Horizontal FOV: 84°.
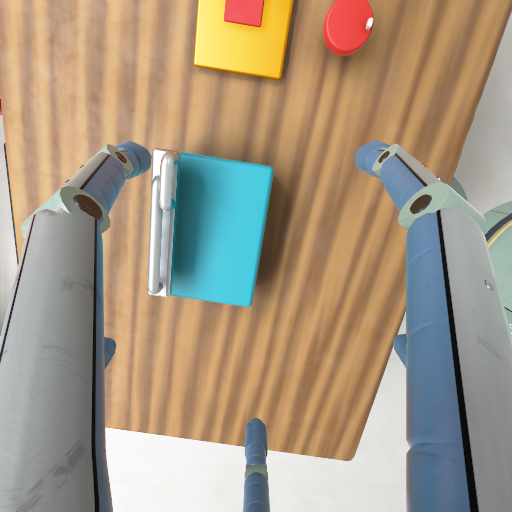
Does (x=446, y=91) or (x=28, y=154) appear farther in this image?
(x=28, y=154)

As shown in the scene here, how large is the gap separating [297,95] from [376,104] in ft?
0.42

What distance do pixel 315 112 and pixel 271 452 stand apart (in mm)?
2001

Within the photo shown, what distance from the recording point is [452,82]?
445 mm

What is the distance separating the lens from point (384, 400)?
5.406ft

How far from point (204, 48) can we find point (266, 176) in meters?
0.22

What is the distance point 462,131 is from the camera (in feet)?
1.53

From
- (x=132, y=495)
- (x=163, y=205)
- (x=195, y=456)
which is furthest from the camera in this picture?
(x=132, y=495)

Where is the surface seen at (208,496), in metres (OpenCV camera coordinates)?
(-0.327, 1.657, 1.935)

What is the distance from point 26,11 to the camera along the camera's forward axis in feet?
1.42

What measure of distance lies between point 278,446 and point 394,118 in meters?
0.75

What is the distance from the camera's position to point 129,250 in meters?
0.54

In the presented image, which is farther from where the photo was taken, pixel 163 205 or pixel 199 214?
pixel 199 214

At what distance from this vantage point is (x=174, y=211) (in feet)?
1.32

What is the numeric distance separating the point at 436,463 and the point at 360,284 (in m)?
0.55

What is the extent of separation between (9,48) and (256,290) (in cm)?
57.2

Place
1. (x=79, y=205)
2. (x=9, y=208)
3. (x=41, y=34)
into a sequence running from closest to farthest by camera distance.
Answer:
(x=79, y=205), (x=41, y=34), (x=9, y=208)

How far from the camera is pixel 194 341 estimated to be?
23.71 inches

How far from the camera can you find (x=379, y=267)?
54.1 centimetres

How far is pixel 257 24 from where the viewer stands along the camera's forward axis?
41.5cm

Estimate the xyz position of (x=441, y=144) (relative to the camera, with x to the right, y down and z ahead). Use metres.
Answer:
(0.312, -0.187, 0.472)

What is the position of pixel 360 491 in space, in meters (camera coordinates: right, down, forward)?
(0.699, 1.576, 1.880)

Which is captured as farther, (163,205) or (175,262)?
(175,262)
